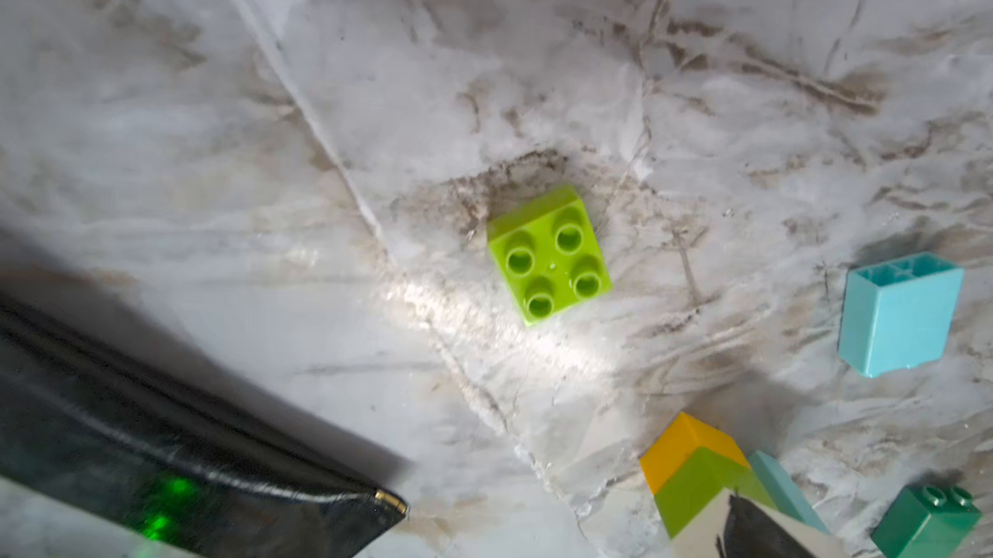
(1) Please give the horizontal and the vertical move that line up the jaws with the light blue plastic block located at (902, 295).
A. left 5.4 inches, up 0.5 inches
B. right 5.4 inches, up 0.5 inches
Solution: B. right 5.4 inches, up 0.5 inches
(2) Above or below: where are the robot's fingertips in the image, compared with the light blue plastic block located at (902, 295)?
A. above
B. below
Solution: B. below
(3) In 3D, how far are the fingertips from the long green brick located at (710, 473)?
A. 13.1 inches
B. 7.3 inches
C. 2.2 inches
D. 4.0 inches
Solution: D. 4.0 inches
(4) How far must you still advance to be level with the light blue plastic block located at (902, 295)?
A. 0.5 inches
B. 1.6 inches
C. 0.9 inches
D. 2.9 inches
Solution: D. 2.9 inches
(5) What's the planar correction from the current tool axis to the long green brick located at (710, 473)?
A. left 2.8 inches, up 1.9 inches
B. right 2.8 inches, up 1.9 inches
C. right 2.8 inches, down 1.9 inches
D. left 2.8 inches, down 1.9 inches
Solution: C. right 2.8 inches, down 1.9 inches
